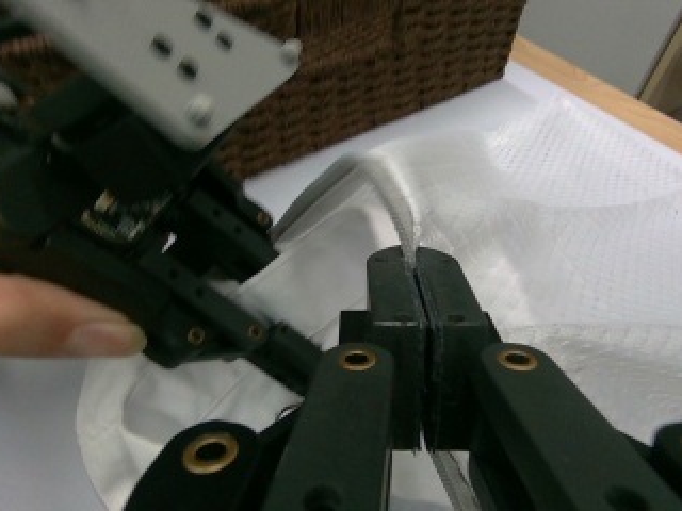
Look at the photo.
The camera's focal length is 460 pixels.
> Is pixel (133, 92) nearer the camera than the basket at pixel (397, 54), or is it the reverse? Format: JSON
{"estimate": "pixel (133, 92)"}
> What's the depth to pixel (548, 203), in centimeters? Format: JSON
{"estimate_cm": 31.7}
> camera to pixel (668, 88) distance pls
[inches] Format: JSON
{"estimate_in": 52.2}
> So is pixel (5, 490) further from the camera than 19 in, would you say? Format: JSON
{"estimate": false}
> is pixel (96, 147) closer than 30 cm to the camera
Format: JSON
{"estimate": true}
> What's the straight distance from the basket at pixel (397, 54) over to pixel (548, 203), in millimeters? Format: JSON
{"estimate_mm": 154}
